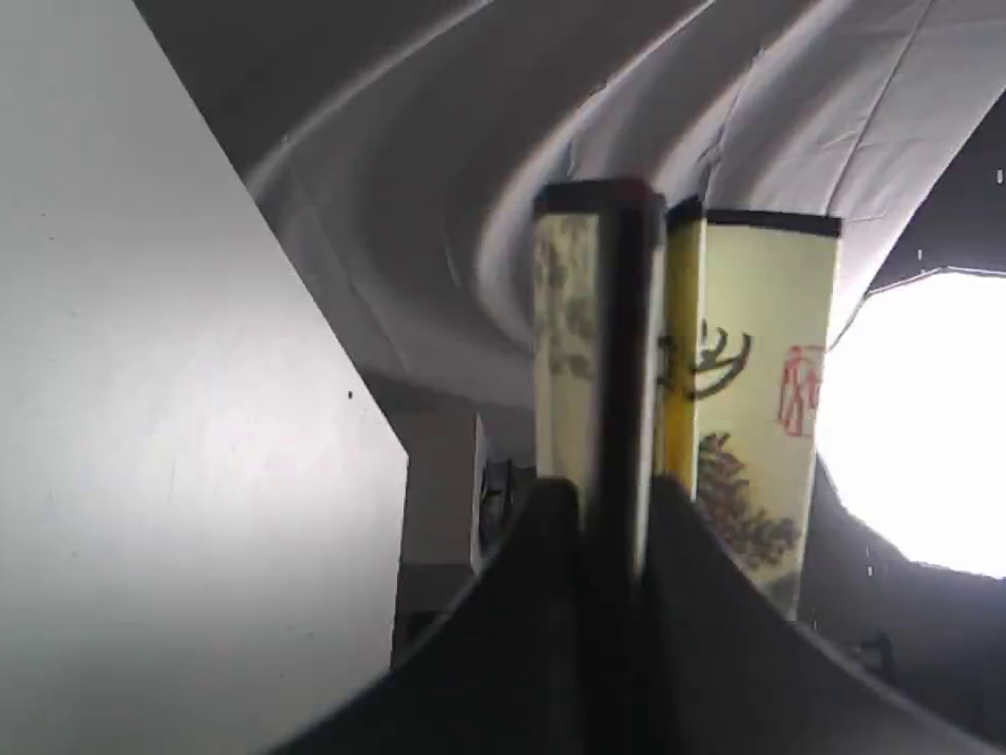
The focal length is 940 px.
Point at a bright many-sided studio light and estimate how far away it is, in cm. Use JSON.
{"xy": [982, 412], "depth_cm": 286.4}
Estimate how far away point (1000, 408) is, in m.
2.863
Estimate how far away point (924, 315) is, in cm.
290.6
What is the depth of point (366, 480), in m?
0.696
